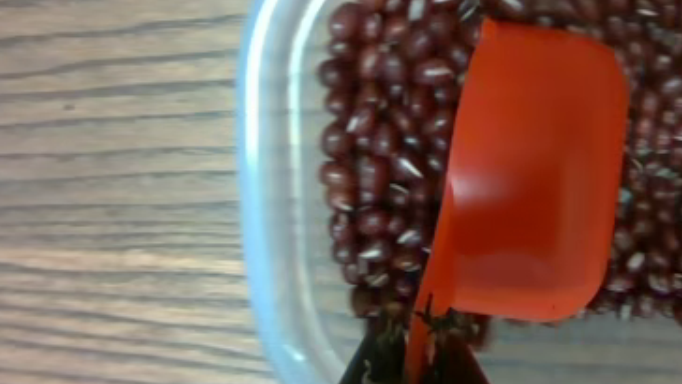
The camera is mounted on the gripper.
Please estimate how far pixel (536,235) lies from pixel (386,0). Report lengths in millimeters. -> 67 millimeters
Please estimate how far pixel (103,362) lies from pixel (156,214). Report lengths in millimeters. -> 54 millimeters
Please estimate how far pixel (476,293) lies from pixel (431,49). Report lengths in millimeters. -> 56 millimeters
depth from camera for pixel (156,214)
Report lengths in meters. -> 0.198 meters
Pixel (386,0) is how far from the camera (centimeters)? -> 14.1 centimeters
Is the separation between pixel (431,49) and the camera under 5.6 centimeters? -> nope
